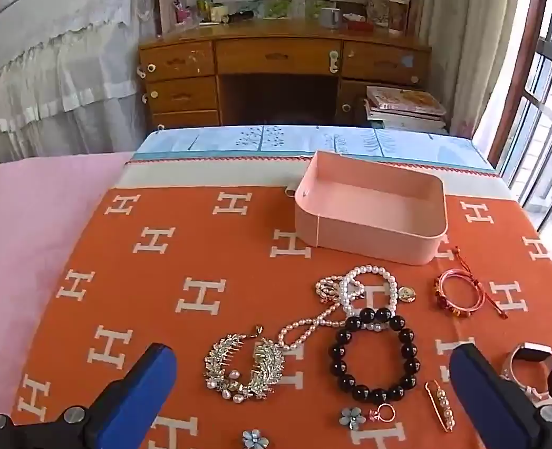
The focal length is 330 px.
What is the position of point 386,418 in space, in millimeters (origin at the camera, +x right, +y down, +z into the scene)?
(88, 160, 222)

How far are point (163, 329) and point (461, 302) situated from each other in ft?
1.026

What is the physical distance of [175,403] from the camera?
0.795 ft

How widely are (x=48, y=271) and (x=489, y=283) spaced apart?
745mm

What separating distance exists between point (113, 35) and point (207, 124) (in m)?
0.631

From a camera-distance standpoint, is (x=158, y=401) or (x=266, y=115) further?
(x=266, y=115)

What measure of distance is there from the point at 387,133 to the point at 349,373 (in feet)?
1.539

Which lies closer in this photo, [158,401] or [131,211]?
[158,401]

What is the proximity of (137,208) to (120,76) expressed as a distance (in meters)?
1.130

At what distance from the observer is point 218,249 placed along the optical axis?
0.373m

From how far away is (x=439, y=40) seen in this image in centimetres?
100.6

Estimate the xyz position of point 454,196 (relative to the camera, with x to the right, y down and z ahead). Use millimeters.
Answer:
(265, -46, 431)

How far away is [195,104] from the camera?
1.325 meters

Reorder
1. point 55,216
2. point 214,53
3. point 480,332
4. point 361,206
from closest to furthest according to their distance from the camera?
point 480,332, point 361,206, point 55,216, point 214,53

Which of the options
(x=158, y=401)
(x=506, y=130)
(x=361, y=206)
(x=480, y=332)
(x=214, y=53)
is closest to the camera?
(x=158, y=401)

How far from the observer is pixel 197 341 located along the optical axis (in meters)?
0.288

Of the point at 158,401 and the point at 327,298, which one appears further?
the point at 327,298

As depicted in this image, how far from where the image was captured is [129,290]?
33.3 cm

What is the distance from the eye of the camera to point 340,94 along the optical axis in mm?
1221

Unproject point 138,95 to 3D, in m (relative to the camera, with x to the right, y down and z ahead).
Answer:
(-0.662, -0.613, 1.361)

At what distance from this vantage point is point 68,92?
3.871ft

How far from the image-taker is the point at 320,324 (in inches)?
11.60

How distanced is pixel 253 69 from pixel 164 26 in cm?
60.8
